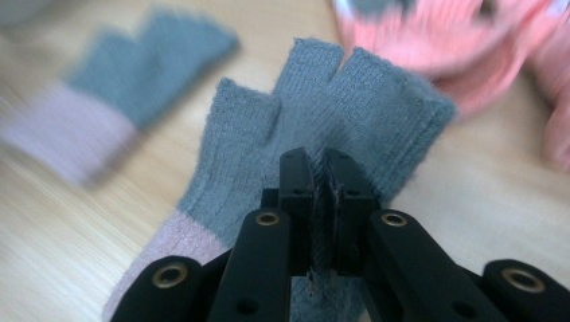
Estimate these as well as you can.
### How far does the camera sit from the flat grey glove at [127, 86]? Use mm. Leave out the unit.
203

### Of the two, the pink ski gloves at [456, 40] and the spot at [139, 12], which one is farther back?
spot at [139, 12]

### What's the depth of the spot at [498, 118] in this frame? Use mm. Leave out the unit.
178

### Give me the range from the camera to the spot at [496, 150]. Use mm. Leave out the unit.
169

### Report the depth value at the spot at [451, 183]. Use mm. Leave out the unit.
163

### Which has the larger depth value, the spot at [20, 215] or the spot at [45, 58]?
spot at [45, 58]

